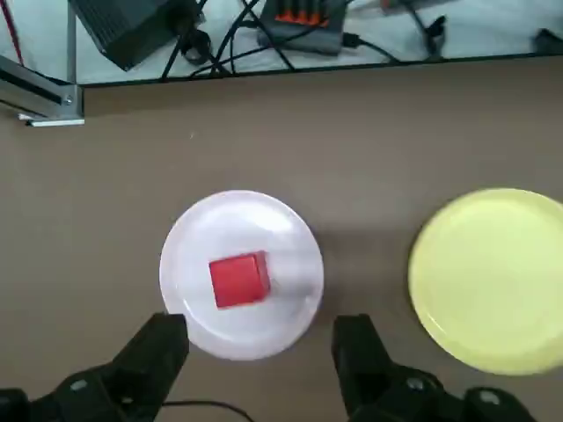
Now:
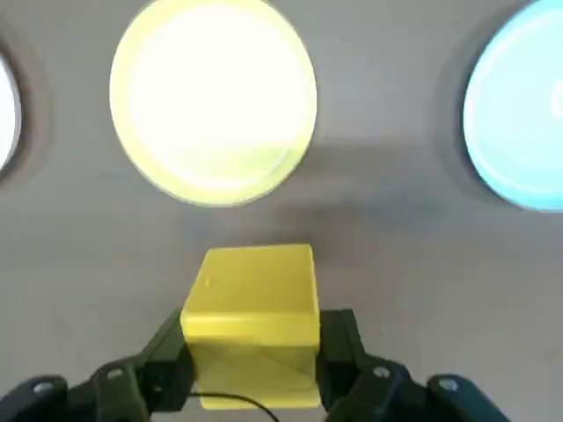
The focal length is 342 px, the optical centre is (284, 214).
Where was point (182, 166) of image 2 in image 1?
[461, 328]
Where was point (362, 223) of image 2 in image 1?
out of view
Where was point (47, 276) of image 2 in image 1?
out of view
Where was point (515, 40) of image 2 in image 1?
out of view
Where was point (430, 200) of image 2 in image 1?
out of view
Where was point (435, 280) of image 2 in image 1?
out of view
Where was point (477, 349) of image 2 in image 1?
out of view
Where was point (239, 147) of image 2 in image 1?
[516, 311]
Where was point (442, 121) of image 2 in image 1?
out of view
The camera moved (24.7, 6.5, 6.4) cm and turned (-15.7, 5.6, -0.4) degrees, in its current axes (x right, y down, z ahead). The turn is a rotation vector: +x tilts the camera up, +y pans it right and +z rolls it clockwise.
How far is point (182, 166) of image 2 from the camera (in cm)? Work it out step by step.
Same point in image 1: (461, 328)
Lens distortion: small
Corrected for the turn = (461, 328) rotated by (15.7, -5.6, 0.4) degrees = (413, 229)
Shift in x = 413 − 182 = 231 px
Pixels from centre = 413 − 284 = 129 px
Depth = (focal length × move right − pixels from centre × move ahead) / shift = (342 × 24.7 − 129 × 6.4) / 231 = (8447.4 − 825.6) / 231 = 7621.8 / 231 = 33.0 cm
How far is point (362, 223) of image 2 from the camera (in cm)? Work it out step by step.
Same point in image 1: out of view, so can't triangulate
Estimated depth ≈ 34.5 cm
